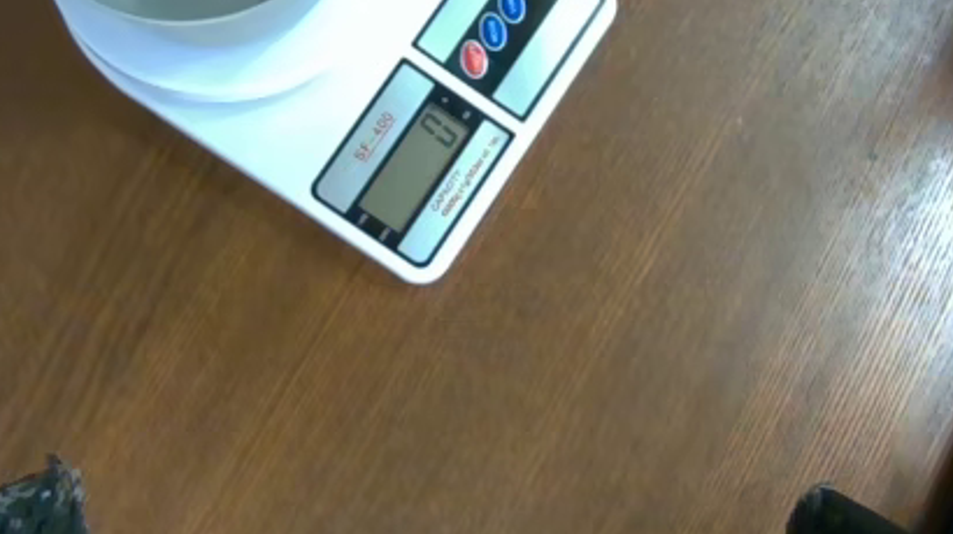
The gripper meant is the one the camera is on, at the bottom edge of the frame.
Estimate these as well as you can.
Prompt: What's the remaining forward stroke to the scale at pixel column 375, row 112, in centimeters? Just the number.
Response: 22.7

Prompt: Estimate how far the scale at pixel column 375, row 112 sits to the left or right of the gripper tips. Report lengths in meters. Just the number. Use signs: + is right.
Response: -0.028

